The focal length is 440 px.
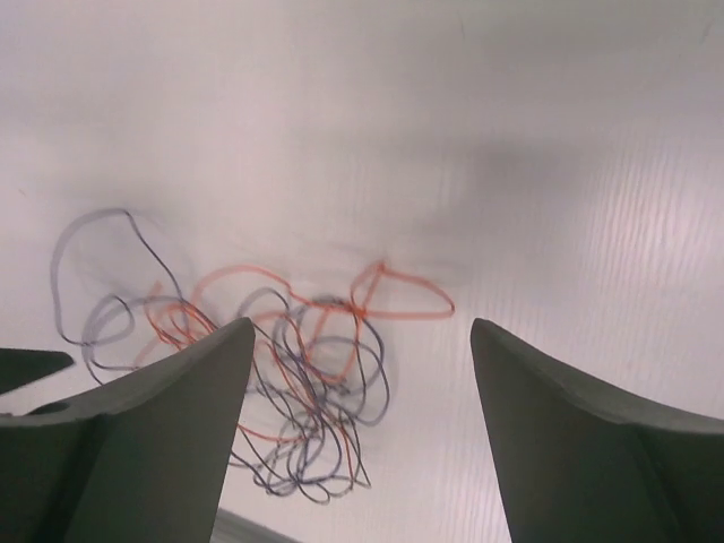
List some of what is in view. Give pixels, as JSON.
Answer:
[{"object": "cables", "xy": [293, 372]}]

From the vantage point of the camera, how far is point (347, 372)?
1.096ft

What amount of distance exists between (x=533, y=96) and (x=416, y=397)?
0.693 feet

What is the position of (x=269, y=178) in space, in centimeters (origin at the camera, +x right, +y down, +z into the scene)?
(-7.1, -6.9, 32.3)

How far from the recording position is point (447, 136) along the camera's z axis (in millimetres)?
275

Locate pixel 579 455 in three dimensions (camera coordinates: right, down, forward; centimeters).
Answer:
(3.6, 3.1, 7.4)

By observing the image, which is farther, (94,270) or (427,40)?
(94,270)

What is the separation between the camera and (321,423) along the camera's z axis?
353mm

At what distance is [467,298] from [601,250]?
84 millimetres

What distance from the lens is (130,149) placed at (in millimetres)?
363

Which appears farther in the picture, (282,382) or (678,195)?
(282,382)

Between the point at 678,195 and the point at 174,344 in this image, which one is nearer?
the point at 678,195

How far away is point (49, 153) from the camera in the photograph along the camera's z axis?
396mm

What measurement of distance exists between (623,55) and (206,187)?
28.9 cm

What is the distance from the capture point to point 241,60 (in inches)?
12.28

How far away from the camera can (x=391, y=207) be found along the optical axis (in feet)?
0.972

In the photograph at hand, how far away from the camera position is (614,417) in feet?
0.219

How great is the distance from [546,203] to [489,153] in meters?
0.046
